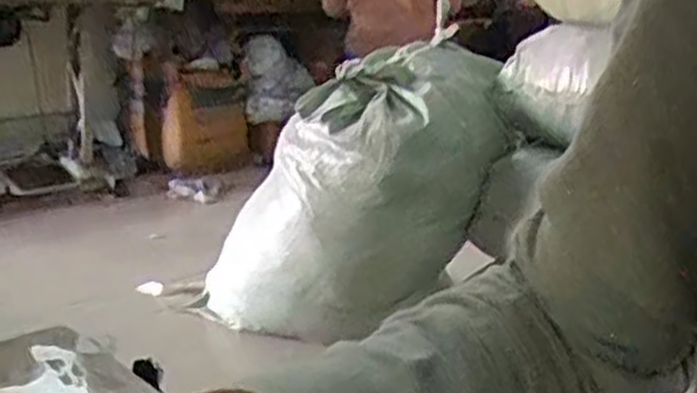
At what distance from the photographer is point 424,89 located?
65.57 inches

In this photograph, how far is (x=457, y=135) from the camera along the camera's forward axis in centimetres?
167.5

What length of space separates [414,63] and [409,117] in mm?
184

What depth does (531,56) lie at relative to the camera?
1683 mm

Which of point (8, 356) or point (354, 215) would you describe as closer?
point (8, 356)

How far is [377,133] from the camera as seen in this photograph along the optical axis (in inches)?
63.79

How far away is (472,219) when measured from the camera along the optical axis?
186.1 centimetres

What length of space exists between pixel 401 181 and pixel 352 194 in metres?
0.105

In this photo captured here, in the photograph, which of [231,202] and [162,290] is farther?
[231,202]

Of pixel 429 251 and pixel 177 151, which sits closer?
pixel 429 251

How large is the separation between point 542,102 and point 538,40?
13.4 cm

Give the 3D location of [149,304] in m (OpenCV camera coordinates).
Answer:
(-0.510, 0.276, 2.105)

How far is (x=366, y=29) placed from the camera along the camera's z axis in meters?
2.290

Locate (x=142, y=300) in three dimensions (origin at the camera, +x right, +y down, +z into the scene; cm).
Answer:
(-53.7, 27.2, 214.1)

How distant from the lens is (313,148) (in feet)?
5.562

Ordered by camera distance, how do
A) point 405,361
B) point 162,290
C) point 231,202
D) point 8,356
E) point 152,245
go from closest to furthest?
point 405,361 < point 8,356 < point 162,290 < point 152,245 < point 231,202

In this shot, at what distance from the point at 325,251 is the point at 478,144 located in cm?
40.2

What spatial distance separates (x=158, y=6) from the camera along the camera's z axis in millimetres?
2582

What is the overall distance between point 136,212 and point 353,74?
120.0cm

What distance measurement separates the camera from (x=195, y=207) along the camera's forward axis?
266.9cm

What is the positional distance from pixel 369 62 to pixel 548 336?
141.9 cm

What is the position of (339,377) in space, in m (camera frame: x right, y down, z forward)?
(-0.003, 0.061, 0.275)

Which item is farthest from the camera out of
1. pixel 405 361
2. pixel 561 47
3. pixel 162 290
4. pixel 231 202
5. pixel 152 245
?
pixel 231 202
